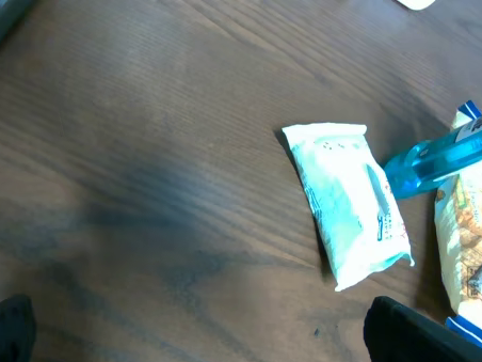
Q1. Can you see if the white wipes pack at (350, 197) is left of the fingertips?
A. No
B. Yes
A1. A

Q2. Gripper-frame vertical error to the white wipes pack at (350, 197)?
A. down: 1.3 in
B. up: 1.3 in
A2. A

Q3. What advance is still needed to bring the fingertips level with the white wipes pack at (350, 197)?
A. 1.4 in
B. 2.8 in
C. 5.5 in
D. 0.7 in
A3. C

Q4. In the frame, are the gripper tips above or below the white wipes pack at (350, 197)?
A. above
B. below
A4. B

